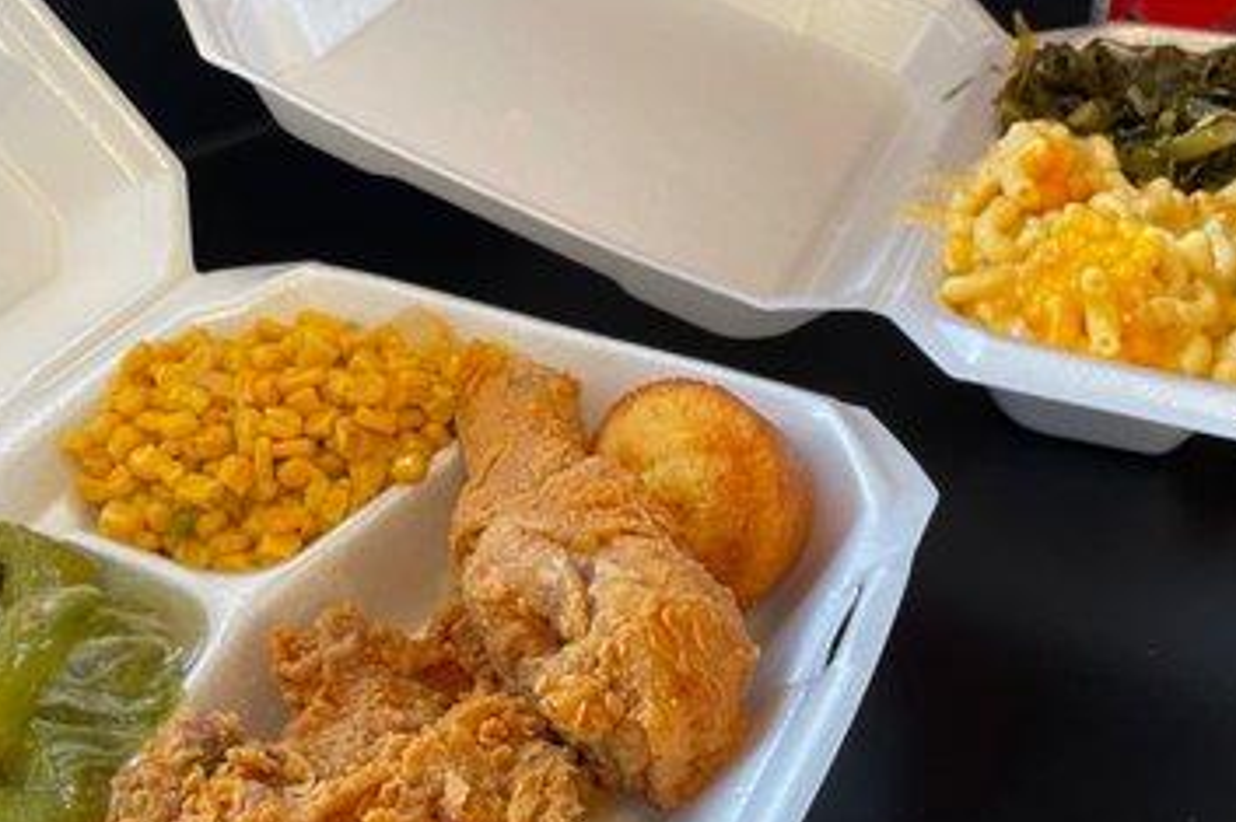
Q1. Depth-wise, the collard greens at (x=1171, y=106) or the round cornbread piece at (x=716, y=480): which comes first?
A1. The round cornbread piece

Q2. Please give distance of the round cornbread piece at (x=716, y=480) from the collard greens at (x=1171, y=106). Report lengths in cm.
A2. Approx. 23.0 centimetres

